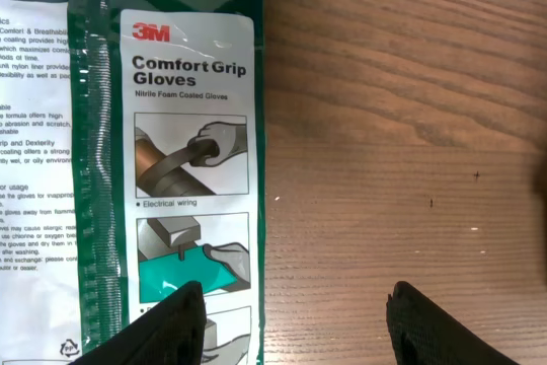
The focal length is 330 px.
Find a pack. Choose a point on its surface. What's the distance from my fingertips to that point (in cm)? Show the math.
Where the fingertips would meet: at (293, 299), depth: about 9.5 cm
Pack: at (166, 54), depth: about 15.0 cm
Ahead = object depth - fingertip depth = 15.0 - 9.5 = 5.5 cm
Right of the fingertips: about -5.8 cm
Down from the fingertips: about -9.2 cm
Straight-line distance = sqrt(ahead^2 + right^2 + down^2) = sqrt(5.5^2 + (-5.8)^2 + (-9.2)^2) = 12.2 cm
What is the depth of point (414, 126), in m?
0.20
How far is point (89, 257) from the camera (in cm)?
14.3
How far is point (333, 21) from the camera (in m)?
0.18
